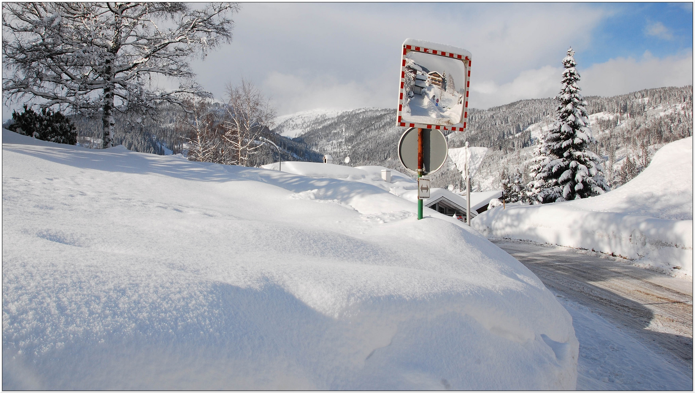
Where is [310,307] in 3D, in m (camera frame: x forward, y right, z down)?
(2.22, -0.24, 0.71)

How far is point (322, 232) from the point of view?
4.29 m

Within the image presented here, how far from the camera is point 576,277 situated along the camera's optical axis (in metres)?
7.36

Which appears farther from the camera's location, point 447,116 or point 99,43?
point 99,43

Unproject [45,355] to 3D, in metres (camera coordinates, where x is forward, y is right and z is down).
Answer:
(1.55, -1.35, 0.71)

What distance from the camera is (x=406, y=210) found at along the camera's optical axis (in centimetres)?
646

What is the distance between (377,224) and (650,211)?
13.4 m

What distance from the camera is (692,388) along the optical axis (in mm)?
3309

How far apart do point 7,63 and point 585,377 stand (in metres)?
17.0

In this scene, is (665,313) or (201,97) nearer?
(665,313)

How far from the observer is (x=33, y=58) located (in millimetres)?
11672

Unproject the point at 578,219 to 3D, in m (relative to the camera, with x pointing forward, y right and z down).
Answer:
(11.62, 7.74, 0.79)

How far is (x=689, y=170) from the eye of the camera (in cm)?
1367

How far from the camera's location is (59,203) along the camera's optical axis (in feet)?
14.2

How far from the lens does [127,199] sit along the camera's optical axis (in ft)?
16.7

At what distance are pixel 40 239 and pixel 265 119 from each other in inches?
1141

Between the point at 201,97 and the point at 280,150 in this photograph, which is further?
the point at 280,150

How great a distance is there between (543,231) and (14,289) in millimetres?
14834

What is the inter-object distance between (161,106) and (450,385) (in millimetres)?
15958

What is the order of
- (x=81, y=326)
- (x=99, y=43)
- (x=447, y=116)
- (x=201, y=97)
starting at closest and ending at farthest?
(x=81, y=326), (x=447, y=116), (x=99, y=43), (x=201, y=97)

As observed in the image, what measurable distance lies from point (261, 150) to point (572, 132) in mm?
28050

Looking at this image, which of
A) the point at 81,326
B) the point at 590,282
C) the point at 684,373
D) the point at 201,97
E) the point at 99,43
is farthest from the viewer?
the point at 201,97

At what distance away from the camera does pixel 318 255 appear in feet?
11.1
